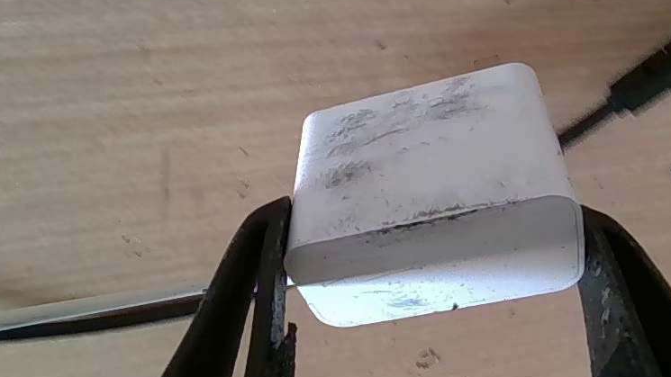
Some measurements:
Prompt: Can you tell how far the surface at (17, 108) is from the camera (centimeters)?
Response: 14.9

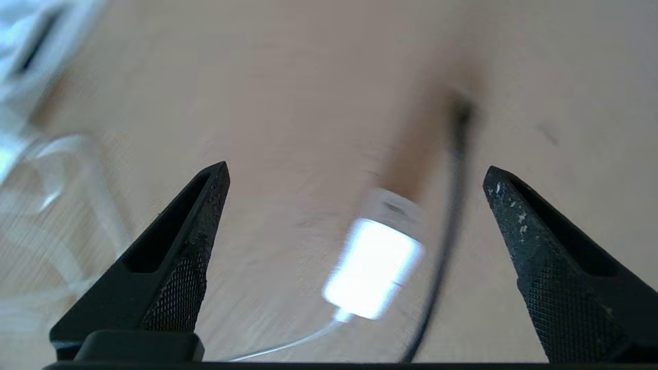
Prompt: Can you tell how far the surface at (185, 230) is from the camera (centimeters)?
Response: 8.2

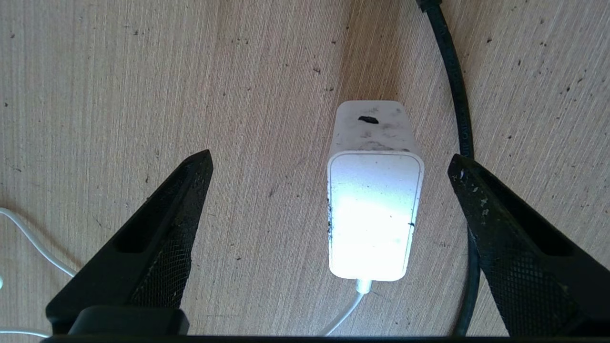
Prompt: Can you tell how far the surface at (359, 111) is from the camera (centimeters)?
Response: 11.4

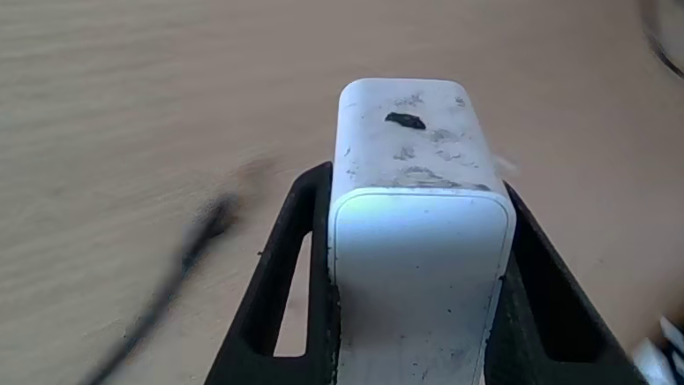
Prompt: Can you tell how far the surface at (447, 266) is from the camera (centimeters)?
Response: 9.9

